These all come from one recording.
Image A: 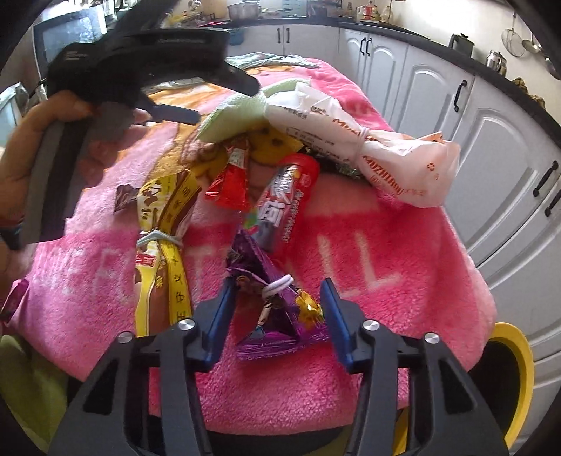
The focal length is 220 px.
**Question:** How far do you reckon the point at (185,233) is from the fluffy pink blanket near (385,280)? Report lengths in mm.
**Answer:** 149 millimetres

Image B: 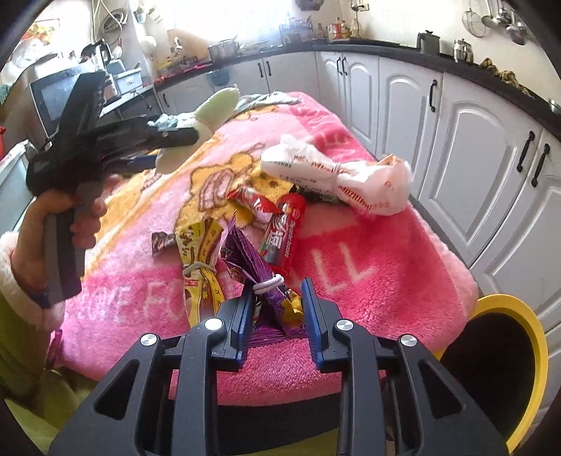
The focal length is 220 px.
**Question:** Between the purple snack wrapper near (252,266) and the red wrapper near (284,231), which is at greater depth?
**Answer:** the red wrapper

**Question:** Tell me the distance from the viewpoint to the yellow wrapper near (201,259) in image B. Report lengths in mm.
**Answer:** 197 millimetres

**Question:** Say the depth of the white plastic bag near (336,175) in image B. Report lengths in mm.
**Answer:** 218 millimetres

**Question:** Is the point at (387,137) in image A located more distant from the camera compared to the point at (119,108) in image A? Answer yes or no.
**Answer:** yes

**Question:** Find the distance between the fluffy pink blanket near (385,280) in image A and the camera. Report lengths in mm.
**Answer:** 127 millimetres

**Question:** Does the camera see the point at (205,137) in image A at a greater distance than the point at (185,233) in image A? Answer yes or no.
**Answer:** yes

